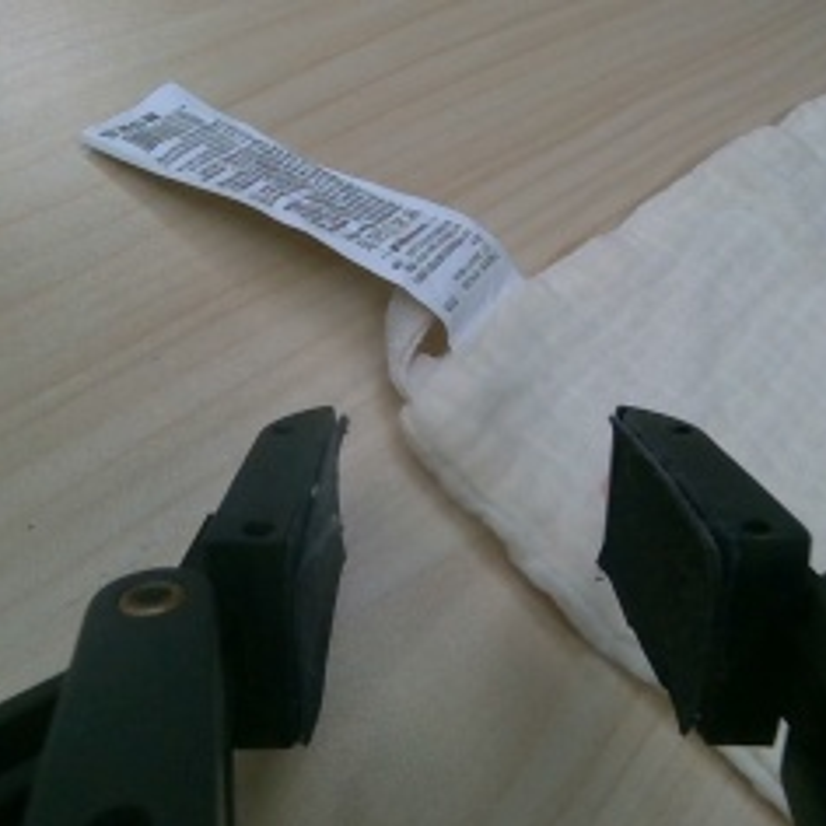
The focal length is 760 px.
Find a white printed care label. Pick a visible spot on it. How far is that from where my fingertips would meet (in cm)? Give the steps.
Where the fingertips would meet: pixel (467, 470), depth ≈ 11.4 cm
White printed care label: pixel (404, 236), depth ≈ 15.5 cm
Ahead = object depth - fingertip depth = 15.5 - 11.4 = 4.1 cm
Right of the fingertips ≈ -0.9 cm
Down from the fingertips ≈ -4.5 cm
Straight-line distance = sqrt(ahead^2 + right^2 + down^2) = sqrt(4.1^2 + (-0.9)^2 + (-4.5)^2) = 6.2 cm
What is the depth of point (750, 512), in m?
0.075
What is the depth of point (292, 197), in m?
0.157
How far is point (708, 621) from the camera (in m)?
0.072
